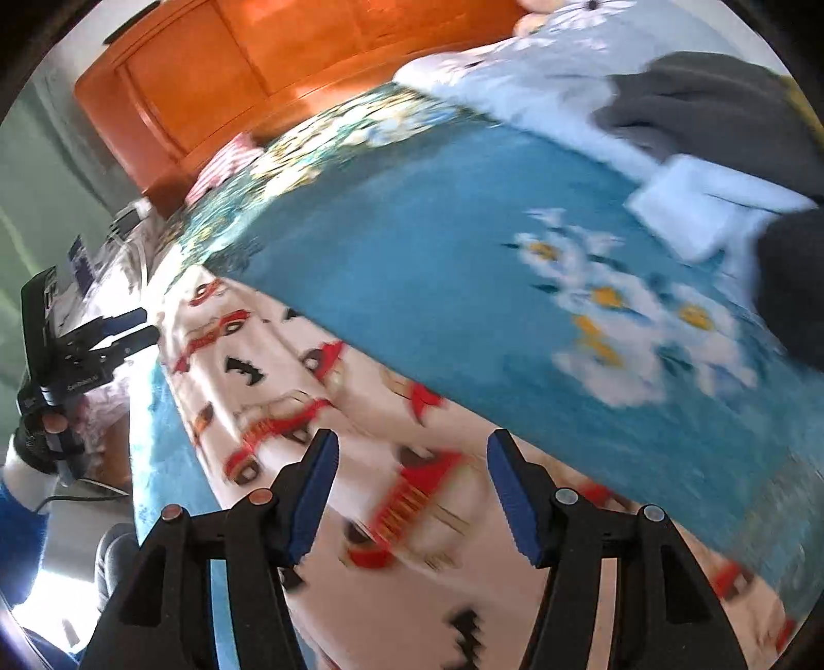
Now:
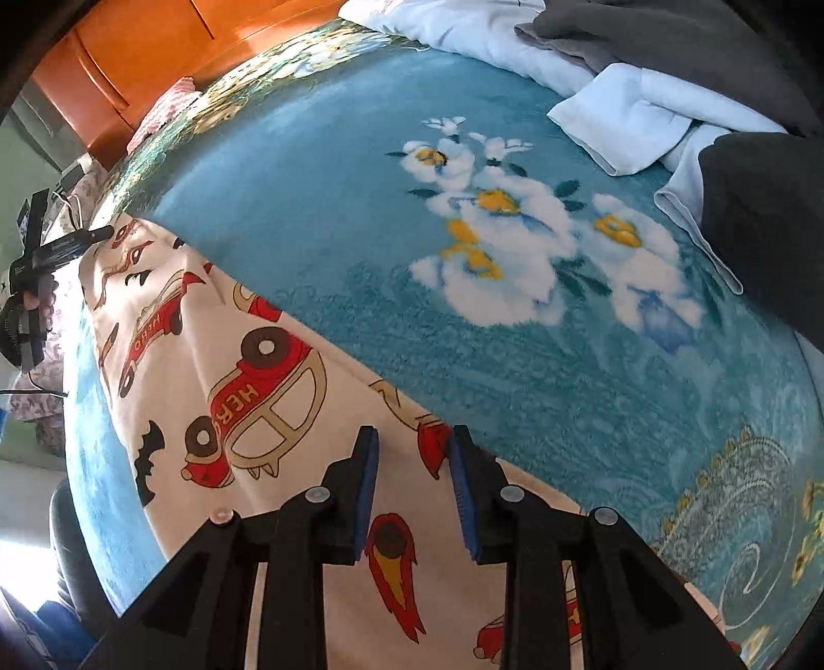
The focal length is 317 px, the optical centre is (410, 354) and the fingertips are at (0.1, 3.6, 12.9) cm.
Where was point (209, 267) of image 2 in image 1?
[340, 346]
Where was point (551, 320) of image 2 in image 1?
[658, 397]
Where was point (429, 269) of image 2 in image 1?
[566, 359]
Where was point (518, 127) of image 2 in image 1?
[604, 217]
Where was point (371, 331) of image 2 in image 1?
[530, 415]
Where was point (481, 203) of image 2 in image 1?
[596, 298]
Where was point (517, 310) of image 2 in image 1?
[634, 391]
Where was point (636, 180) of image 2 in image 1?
[701, 266]
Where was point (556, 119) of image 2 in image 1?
[637, 211]
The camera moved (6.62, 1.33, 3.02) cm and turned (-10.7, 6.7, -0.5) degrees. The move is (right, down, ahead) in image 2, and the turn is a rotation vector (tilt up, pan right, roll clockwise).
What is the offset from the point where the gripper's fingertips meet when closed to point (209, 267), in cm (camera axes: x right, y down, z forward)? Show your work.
Same point in image 1: (340, 346)
Lens distortion: too large to triangulate
Depth by eye ~ 18.4 cm
Right of the camera ~ -14.2 cm
Down from the camera ~ -6.2 cm
From the fingertips = (right, down, depth) - fingertips = (-14.2, -6.2, 18.4) - (0.1, 3.6, 12.9) = (-14.3, -9.8, 5.5) cm
Between the fingers? no
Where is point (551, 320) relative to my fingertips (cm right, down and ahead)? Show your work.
Same point in image 1: (658, 397)
Lens distortion: too large to triangulate
Depth by eye ~ 13.5 cm
Right of the camera ~ 6.5 cm
Down from the camera ~ -1.6 cm
From the fingertips = (right, down, depth) - fingertips = (6.5, -1.6, 13.5) - (0.1, 3.6, 12.9) = (6.4, -5.2, 0.6) cm
Between the fingers? no
